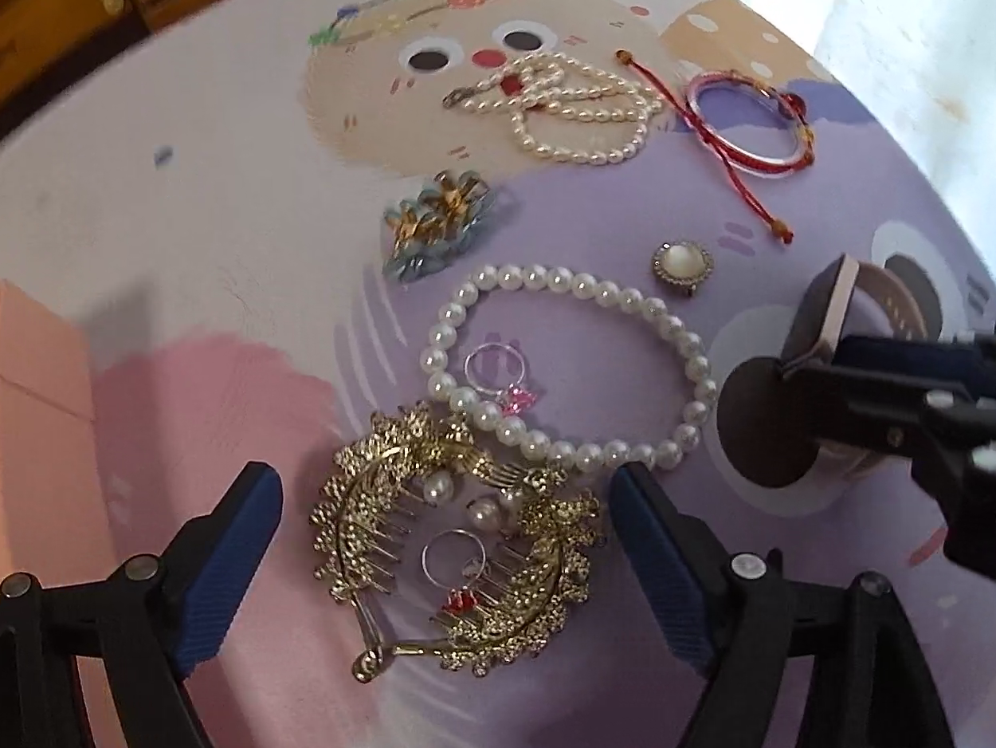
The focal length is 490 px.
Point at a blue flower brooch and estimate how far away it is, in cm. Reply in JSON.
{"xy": [437, 222], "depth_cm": 14.2}
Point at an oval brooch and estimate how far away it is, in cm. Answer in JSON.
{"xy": [681, 265], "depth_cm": 14.4}
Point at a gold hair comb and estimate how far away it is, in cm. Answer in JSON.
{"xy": [460, 564], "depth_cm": 11.7}
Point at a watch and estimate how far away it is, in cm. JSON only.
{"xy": [859, 313], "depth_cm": 13.3}
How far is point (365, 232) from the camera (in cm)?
16.1
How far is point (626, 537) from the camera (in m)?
0.10
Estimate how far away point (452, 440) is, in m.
0.13
